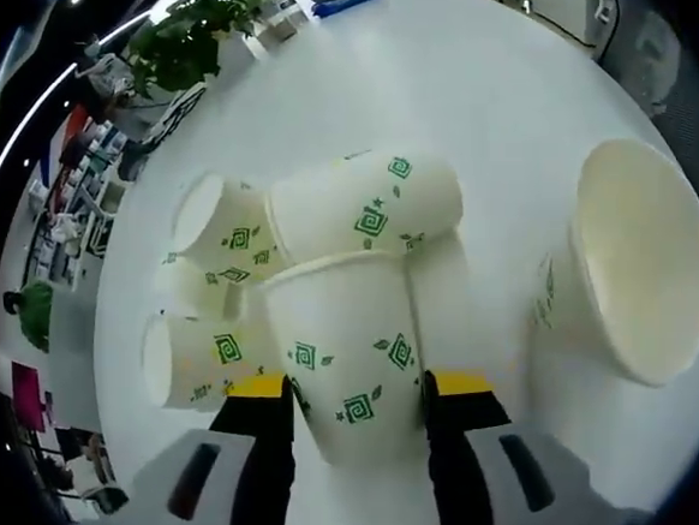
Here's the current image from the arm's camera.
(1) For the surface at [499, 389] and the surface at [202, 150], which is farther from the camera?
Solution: The farther one is the surface at [202, 150].
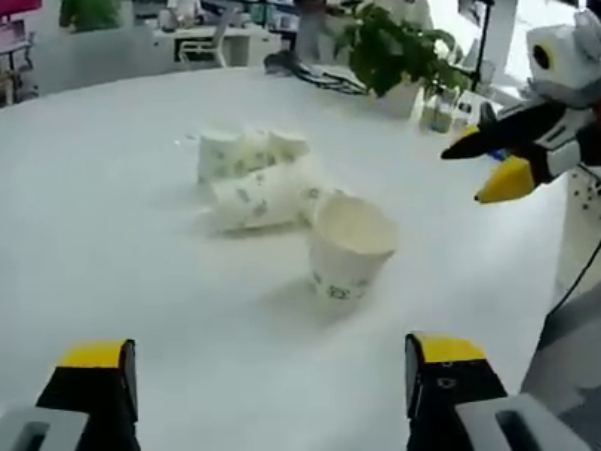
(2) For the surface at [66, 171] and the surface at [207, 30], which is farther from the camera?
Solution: The farther one is the surface at [207, 30].
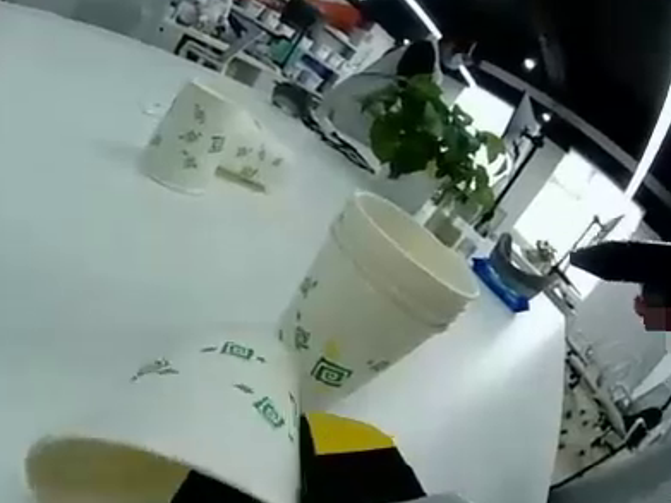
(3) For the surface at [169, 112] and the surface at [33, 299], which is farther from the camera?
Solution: The farther one is the surface at [169, 112].
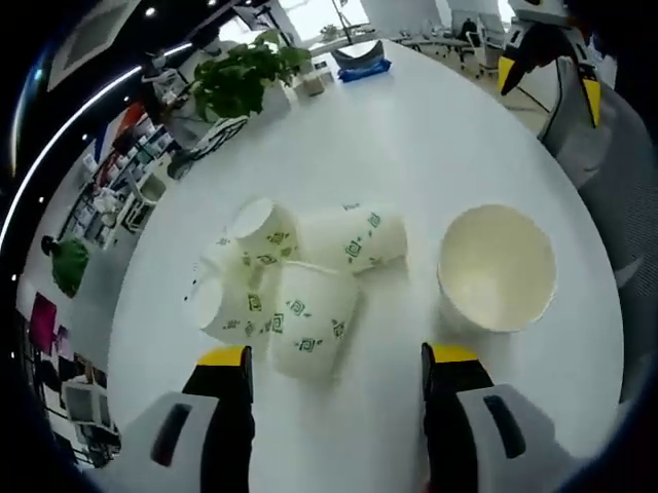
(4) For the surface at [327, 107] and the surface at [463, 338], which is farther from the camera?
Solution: The farther one is the surface at [327, 107].
